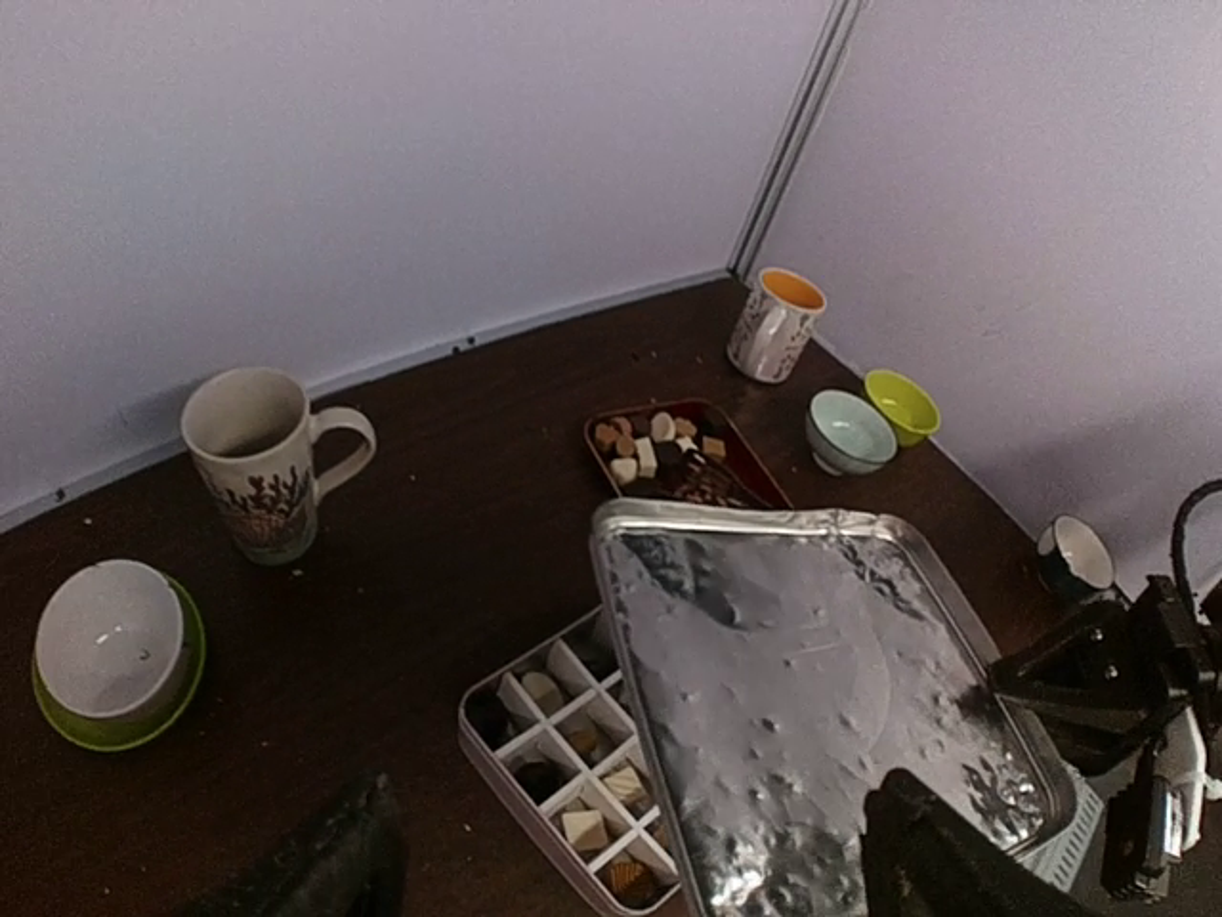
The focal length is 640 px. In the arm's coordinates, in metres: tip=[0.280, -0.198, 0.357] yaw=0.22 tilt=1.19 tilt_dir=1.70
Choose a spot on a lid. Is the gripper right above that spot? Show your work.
Lid: at (804, 650)
Spot straight below the gripper: below the image
Error right in the image ~ 0.093 m
Error up in the image ~ 0.090 m
Image right, in the arm's axes = (cos(yaw), sin(yaw)) = (cos(0.22), sin(0.22)) = (0.976, 0.218)
Image up, in the arm's axes = (-sin(yaw), cos(yaw)) = (-0.218, 0.976)
Move = error right * image right + error up * image up = 0.093 * (0.976, 0.218) + 0.090 * (-0.218, 0.976) = (0.071, 0.108) m
Goal = tip + move = (0.280, -0.198) + (0.071, 0.108) = (0.351, -0.090) m
Distance to move = sqrt(0.071**2 + 0.108**2) = 0.129 m
Lined up (within 0.02 m)? 0.129 >= 0.02, so no
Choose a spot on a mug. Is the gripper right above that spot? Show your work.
Mug: at (252, 430)
Spot straight below the gripper: below the image
Error right in the image ~ -0.233 m
Error up in the image ~ 0.286 m
Image right, in the arm's axes = (cos(yaw), sin(yaw)) = (cos(0.22), sin(0.22)) = (0.976, 0.218)
Image up, in the arm's axes = (-sin(yaw), cos(yaw)) = (-0.218, 0.976)
Move = error right * image right + error up * image up = -0.233 * (0.976, 0.218) + 0.286 * (-0.218, 0.976) = (-0.290, 0.228) m
Goal = tip + move = (0.280, -0.198) + (-0.290, 0.228) = (-0.010, 0.030) m
Distance to move = sqrt((-0.290)**2 + 0.228**2) = 0.369 m
Lined up (within 0.02 m)? 0.369 >= 0.02, so no
